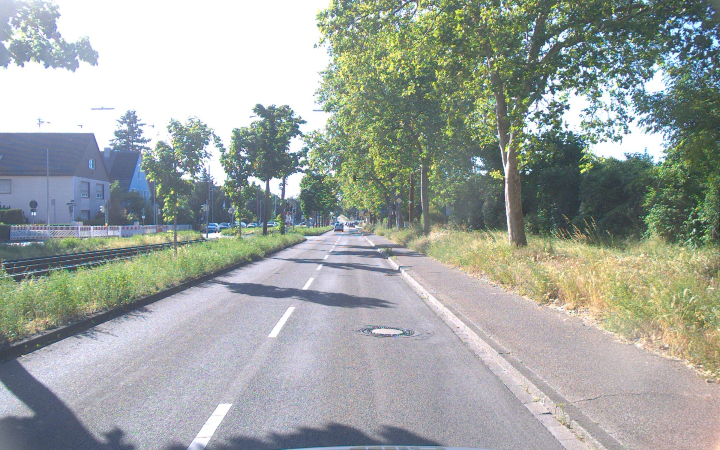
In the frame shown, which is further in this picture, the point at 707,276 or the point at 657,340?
the point at 707,276

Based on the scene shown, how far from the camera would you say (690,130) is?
14.1m

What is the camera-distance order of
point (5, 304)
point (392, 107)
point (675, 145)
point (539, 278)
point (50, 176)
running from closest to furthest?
point (5, 304) → point (539, 278) → point (675, 145) → point (392, 107) → point (50, 176)

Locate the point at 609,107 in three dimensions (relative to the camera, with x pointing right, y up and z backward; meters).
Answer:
(8.12, 3.62, -20.19)

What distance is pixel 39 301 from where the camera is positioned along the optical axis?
891 centimetres

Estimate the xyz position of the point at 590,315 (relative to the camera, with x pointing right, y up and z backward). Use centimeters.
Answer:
(339, -135, -914)

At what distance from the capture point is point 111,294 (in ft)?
34.6

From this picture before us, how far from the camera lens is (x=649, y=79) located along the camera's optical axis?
18754 mm

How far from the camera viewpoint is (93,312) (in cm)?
925

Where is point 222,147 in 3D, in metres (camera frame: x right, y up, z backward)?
(-6.73, 3.27, -28.33)

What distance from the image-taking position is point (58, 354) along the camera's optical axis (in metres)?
6.95

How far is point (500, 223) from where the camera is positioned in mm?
41756

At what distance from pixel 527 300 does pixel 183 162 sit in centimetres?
1090

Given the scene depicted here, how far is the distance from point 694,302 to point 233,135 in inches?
938

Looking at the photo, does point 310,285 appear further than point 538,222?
No

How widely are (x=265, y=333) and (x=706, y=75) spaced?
12.0 meters

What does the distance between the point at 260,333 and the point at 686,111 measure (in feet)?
37.2

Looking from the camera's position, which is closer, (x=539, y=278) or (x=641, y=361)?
(x=641, y=361)

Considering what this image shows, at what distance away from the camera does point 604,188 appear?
76.1 feet

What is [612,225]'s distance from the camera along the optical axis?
23.2 m

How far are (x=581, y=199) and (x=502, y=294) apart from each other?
13.8m

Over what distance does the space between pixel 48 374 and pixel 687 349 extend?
6.45m

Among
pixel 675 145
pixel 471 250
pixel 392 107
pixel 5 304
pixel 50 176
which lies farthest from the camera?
pixel 50 176
